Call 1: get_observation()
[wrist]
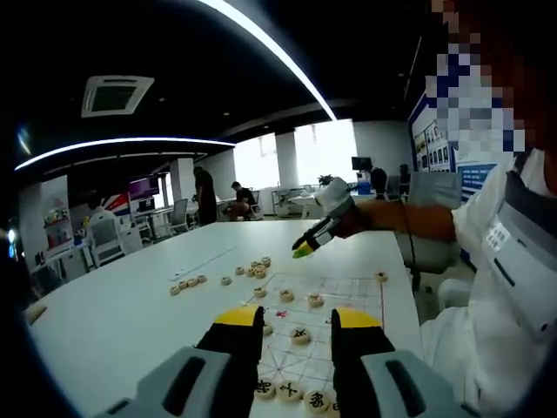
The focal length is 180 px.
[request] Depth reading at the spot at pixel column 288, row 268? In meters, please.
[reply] Looking through the camera, the spot at pixel column 288, row 268 is about 0.47 metres away.
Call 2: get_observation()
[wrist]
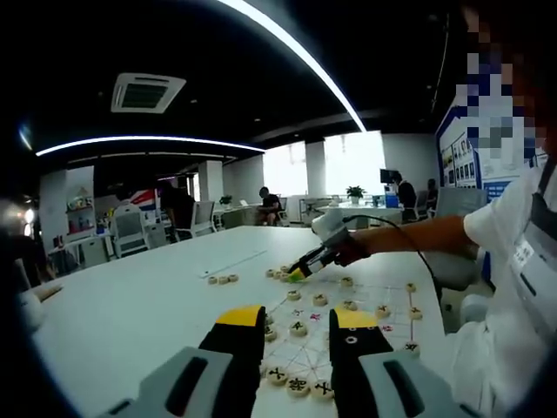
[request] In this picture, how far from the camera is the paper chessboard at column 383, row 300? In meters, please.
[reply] The camera is separated from the paper chessboard at column 383, row 300 by 0.31 metres.
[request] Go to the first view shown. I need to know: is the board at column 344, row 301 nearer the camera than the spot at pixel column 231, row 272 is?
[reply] Yes
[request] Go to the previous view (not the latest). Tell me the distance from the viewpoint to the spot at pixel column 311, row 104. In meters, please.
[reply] The distance between the lens and the spot at pixel column 311, row 104 is 3.53 metres.
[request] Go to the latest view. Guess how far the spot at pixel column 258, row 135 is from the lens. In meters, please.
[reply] Along the camera's viewing axis, the spot at pixel column 258, row 135 is 4.66 metres out.
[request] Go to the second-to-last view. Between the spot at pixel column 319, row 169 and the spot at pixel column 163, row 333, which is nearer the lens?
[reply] Of the spot at pixel column 163, row 333 and the spot at pixel column 319, row 169, nearest the camera position is the spot at pixel column 163, row 333.
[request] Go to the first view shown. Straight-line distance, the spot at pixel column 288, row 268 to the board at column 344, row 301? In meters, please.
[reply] The estimated distance from the board at column 344, row 301 to the spot at pixel column 288, row 268 is 0.20 metres.
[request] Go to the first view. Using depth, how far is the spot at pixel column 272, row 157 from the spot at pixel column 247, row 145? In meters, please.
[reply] Straight-line distance, the spot at pixel column 272, row 157 to the spot at pixel column 247, row 145: 1.02 metres.
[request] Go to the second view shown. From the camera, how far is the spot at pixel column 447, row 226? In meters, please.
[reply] Seen from the camera, the spot at pixel column 447, row 226 lies at a depth of 0.32 metres.
